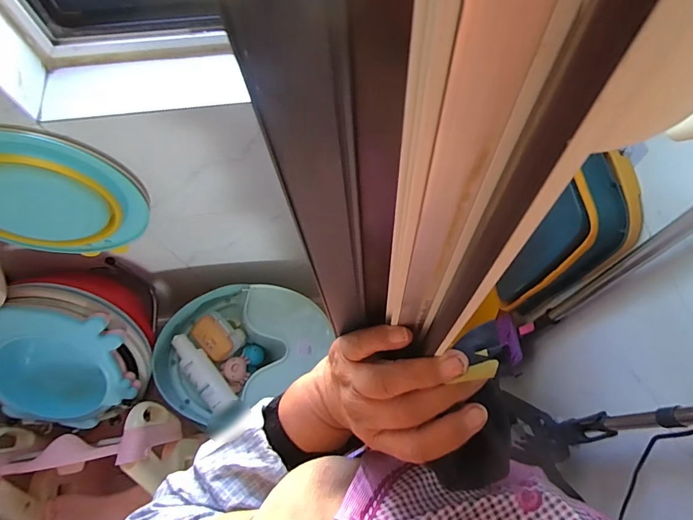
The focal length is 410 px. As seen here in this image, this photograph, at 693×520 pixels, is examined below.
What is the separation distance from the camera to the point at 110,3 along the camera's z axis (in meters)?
0.82

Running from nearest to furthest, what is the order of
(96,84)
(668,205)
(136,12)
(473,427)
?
1. (473,427)
2. (668,205)
3. (96,84)
4. (136,12)

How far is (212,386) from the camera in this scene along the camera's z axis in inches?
42.23

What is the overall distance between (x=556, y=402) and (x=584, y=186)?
58.7cm

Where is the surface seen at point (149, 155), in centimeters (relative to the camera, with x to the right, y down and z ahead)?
(-36.9, -19.8, 83.2)

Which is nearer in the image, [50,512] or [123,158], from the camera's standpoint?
[123,158]

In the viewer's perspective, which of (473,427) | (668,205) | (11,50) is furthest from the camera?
(11,50)

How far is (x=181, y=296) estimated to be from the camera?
4.145 feet

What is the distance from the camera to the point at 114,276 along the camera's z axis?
3.682 ft

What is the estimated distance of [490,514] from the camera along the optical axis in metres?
0.27

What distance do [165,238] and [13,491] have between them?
63.0 cm

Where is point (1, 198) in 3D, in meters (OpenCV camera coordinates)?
(-0.609, -0.110, 0.811)

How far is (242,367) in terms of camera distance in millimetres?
1125

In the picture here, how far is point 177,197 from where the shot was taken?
0.94 m

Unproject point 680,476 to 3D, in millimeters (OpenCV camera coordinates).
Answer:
(563, 365, 634)

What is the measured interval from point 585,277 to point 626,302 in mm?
72

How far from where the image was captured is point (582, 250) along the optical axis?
2.002 ft

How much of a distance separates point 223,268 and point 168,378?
1.040 feet

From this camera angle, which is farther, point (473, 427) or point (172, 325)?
point (172, 325)

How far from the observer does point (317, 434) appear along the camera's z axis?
1.073ft

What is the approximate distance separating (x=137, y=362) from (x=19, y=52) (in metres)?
0.64

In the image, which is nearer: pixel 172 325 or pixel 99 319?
pixel 99 319

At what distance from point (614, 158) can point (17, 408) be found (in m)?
1.30
